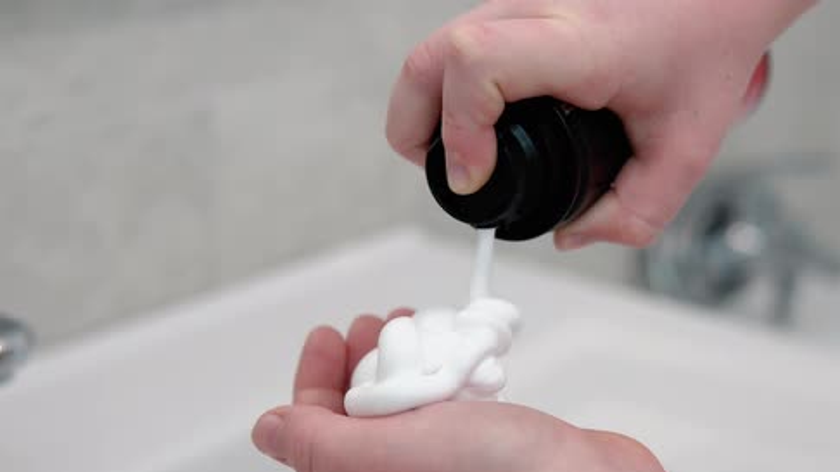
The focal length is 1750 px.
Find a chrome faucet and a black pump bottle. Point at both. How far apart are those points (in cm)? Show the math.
Chrome faucet: at (737, 246), depth ≈ 128.2 cm
Black pump bottle: at (538, 168), depth ≈ 62.4 cm
Difference across the image ≈ 15.6 cm
Depth difference = 128.2 - 62.4 = 65.8 cm
Straight-line distance = √(difference across the image² + depth difference²) = √(15.6² + 65.8²) = 67.6 cm
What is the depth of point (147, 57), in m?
0.824
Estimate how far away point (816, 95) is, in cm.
146.5
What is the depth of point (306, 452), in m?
0.580
